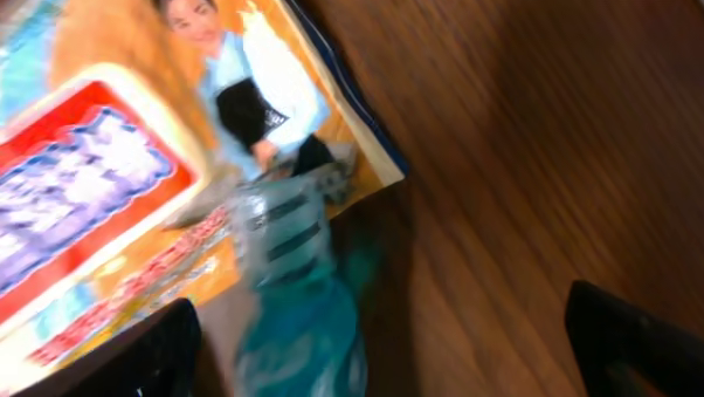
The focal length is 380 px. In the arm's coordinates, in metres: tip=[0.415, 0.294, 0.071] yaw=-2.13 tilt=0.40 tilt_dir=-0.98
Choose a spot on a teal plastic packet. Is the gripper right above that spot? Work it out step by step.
Teal plastic packet: at (308, 295)
Going straight down, the gripper lands at: (343, 253)
Offset right in the picture ≈ -0.015 m
Offset up in the picture ≈ -0.007 m
Picture right, in the arm's axes = (cos(yaw), sin(yaw)) = (cos(-2.13), sin(-2.13)) = (-0.531, -0.848)
Picture up, in the arm's axes = (-sin(yaw), cos(yaw)) = (0.848, -0.531)
Move = offset right * picture right + offset up * picture up = -0.015 * (-0.531, -0.848) + (-0.007) * (0.848, -0.531) = (0.002, 0.016) m
Target = tip + move = (0.415, 0.294) + (0.002, 0.016) = (0.417, 0.310) m
Distance to move = sqrt(0.002^2 + 0.016^2) = 0.016 m
Lined up (within 0.02 m)? 0.016 < 0.02, so yes
